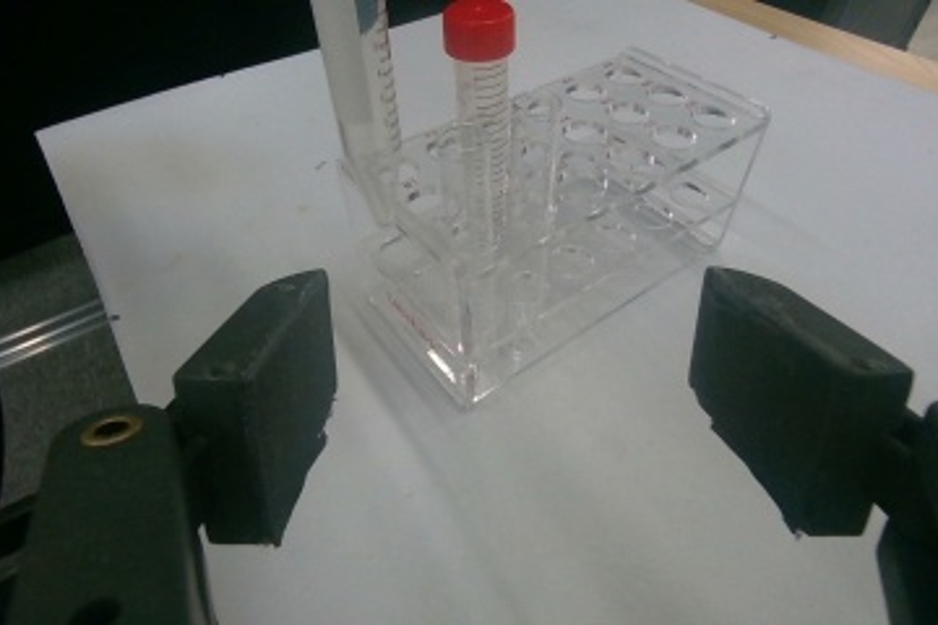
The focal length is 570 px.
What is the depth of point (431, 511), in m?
0.194
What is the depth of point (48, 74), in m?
0.882
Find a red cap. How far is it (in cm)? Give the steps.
Location: (491, 45)
Opposite edges: (444, 31), (514, 31)
Size in the image = 514 - 444 = 70 px
Real size ≈ 2.0 cm
Distance = focal length * real size / size in the image = 570 * 2.0 / 70 = 16.3 cm
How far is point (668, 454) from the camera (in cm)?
20.6
